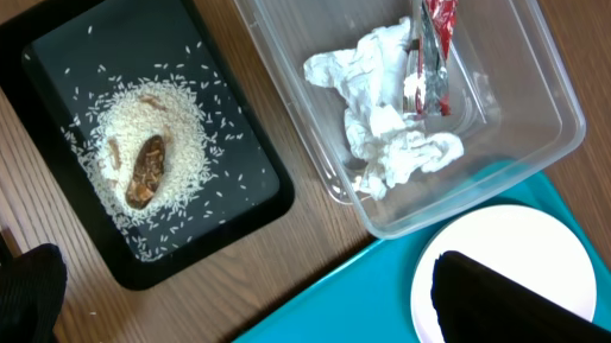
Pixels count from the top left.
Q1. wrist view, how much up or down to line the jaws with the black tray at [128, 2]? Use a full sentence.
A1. Aligning the fingers with the black tray, as seen in the wrist camera, takes a vertical move of 20 mm up.

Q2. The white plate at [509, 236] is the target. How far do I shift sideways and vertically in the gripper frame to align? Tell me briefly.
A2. Go 266 mm right and 199 mm down.

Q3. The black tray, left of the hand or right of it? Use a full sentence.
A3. Relative to the end effector, the black tray falls on the left.

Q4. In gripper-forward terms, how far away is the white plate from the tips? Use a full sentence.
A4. Along where the gripper points, the separation between its tips and the white plate is 235 mm.

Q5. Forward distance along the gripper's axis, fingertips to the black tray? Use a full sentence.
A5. In the pointing direction, the distance still to close between the jaws and the black tray is 313 mm.

